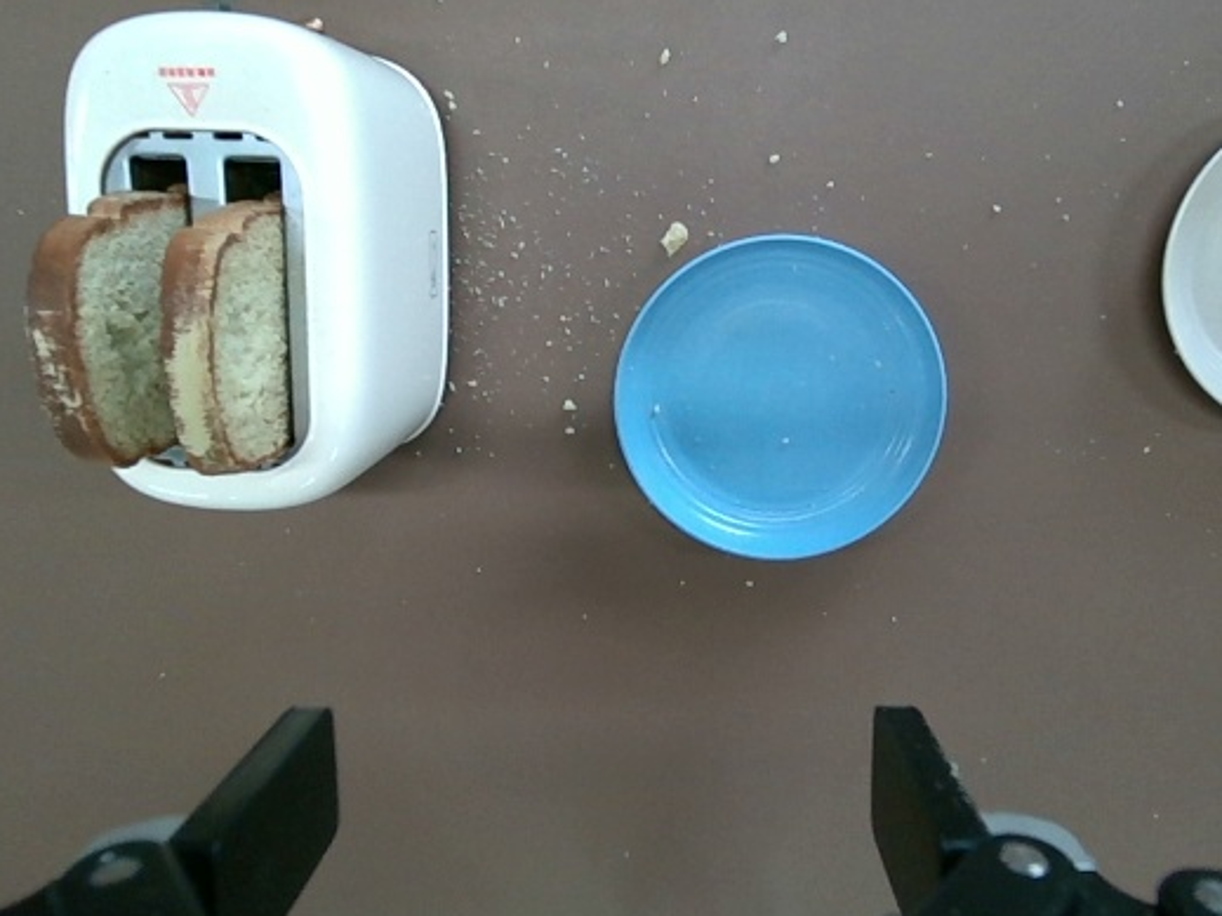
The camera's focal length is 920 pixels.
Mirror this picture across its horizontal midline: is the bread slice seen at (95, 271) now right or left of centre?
left
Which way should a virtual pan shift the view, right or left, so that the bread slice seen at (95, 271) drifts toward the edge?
right
